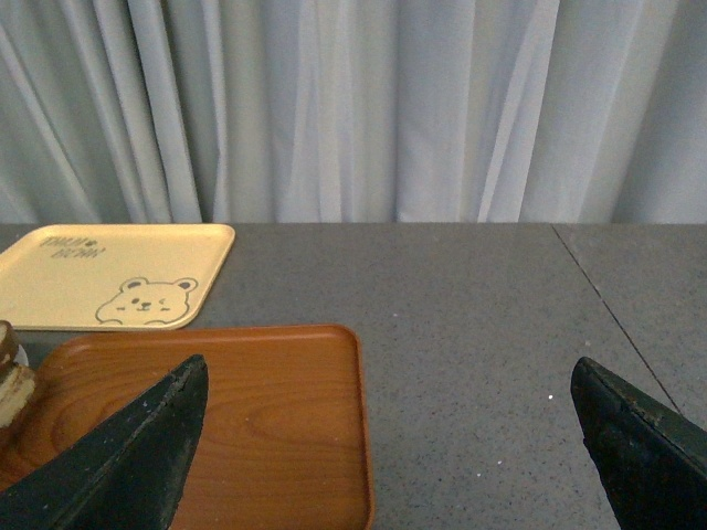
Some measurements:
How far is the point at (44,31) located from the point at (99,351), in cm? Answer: Approximately 42.5 cm.
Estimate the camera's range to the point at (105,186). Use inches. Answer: Approximately 26.6 in.
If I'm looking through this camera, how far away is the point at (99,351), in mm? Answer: Approximately 452 mm.
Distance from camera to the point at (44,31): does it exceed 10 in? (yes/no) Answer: Yes.
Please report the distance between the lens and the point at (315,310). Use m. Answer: Approximately 0.504 m.
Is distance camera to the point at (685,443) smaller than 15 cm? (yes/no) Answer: Yes.
